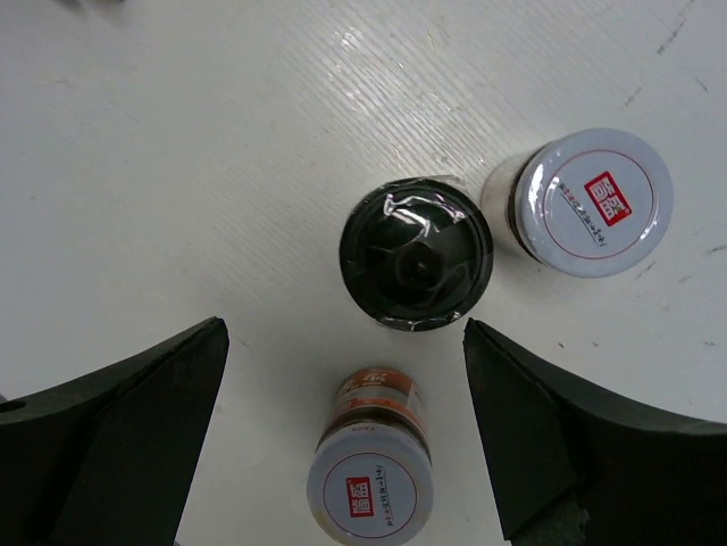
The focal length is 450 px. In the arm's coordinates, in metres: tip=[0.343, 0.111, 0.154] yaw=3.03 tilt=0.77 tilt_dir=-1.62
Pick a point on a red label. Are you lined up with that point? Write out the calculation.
Red label: pixel (602, 188)
Spot straight below the gripper: (353, 311)
Gap right in the image ~ 0.101 m
Gap up in the image ~ 0.050 m
Image right, in the arm's axes = (cos(yaw), sin(yaw)) = (cos(3.03), sin(3.03)) = (-0.994, 0.111)
Image up, in the arm's axes = (-sin(yaw), cos(yaw)) = (-0.111, -0.994)
Move = gap right * image right + gap up * image up = 0.101 * (-0.994, 0.111) + 0.050 * (-0.111, -0.994) = (-0.106, -0.038) m
New position = tip + move = (0.343, 0.111) + (-0.106, -0.038) = (0.237, 0.073) m
Length of the move = sqrt((-0.106)**2 + (-0.038)**2) = 0.113 m
Lined up (within 0.02 m)? 0.113 >= 0.02, so no
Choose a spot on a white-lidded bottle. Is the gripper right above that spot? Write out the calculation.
White-lidded bottle: pixel (582, 204)
Spot straight below the gripper: (353, 311)
Gap right in the image ~ 0.093 m
Gap up in the image ~ 0.044 m
Image right, in the arm's axes = (cos(yaw), sin(yaw)) = (cos(3.03), sin(3.03)) = (-0.994, 0.111)
Image up, in the arm's axes = (-sin(yaw), cos(yaw)) = (-0.111, -0.994)
Move = gap right * image right + gap up * image up = 0.093 * (-0.994, 0.111) + 0.044 * (-0.111, -0.994) = (-0.097, -0.033) m
New position = tip + move = (0.343, 0.111) + (-0.097, -0.033) = (0.246, 0.078) m
Length of the move = sqrt((-0.097)**2 + (-0.033)**2) = 0.102 m
Lined up (within 0.02 m)? 0.102 >= 0.02, so no
